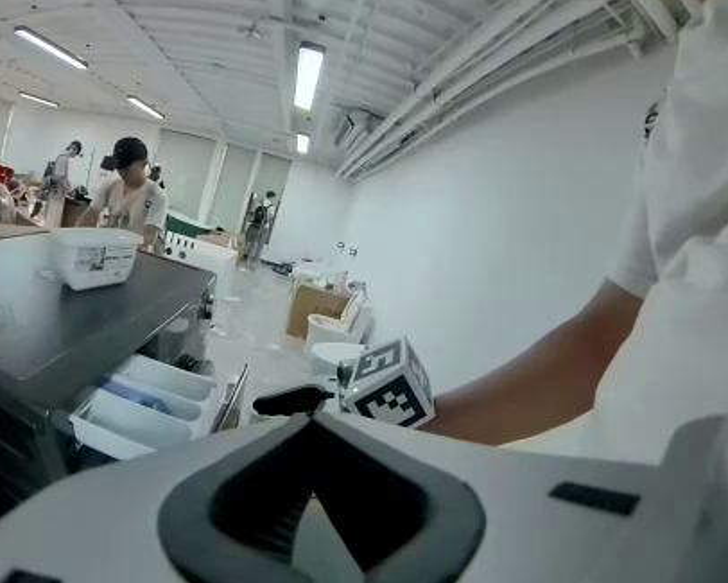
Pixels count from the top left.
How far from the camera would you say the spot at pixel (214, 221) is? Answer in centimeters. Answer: Close to 425.1 cm.
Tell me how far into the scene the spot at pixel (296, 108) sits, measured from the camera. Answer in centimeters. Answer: Looks like 317.8 cm.
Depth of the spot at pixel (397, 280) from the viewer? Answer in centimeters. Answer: About 272.0 cm.
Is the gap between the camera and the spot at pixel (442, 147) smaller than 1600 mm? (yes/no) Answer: No.
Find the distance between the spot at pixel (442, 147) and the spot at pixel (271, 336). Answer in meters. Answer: Roughly 2.606 m in a straight line.
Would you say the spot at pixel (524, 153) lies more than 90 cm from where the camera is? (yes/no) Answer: Yes.
